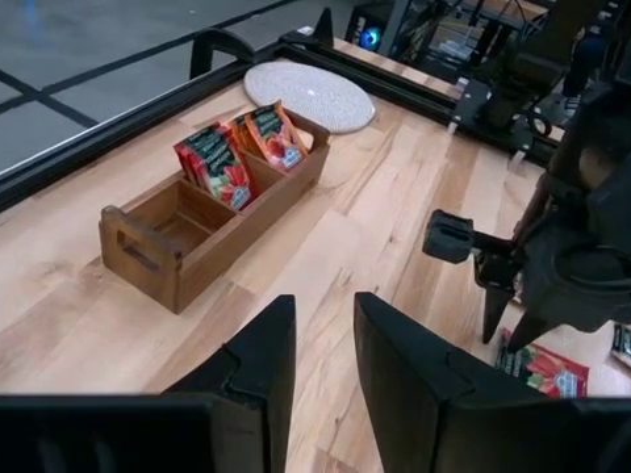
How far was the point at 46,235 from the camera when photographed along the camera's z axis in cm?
33.9

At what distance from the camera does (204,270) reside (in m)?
0.323

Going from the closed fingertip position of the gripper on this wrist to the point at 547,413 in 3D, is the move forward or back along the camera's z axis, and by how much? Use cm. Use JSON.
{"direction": "back", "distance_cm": 7.1}

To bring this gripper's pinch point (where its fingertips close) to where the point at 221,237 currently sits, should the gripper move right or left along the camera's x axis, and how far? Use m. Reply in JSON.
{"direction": "left", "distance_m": 0.076}

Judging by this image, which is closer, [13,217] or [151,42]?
[13,217]

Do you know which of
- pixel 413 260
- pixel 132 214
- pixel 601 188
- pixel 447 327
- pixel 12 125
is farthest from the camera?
pixel 12 125

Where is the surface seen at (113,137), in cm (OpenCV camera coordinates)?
(-21.3, -10.5, 43.6)

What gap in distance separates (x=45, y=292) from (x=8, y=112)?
1956 millimetres

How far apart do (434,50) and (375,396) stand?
109.90 inches

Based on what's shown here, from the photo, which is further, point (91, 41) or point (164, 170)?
point (91, 41)

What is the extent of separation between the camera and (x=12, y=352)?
10.47 inches

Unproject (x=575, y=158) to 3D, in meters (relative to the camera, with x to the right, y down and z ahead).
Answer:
(0.164, -0.049, 0.278)

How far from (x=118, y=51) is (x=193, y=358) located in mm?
2661

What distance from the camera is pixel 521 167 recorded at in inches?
25.48

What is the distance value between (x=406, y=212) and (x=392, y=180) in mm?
59

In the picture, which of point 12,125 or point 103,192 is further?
point 12,125

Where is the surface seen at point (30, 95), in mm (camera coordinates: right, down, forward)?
(-1339, -665, 1914)

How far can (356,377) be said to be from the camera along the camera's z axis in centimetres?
32.3

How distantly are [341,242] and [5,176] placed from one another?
1.013 feet

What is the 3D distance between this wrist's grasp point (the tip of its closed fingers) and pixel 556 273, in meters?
0.221

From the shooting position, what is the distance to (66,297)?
0.304 metres

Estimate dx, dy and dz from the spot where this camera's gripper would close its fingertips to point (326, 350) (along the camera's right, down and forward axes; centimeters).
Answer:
(0.5, 6.9, 22.3)

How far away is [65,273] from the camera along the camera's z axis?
31.9cm

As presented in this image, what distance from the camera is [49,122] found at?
70.63 inches

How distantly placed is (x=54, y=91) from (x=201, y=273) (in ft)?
7.104

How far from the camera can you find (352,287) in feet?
1.273

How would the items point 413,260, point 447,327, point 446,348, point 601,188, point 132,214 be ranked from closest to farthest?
point 446,348 → point 601,188 → point 132,214 → point 447,327 → point 413,260
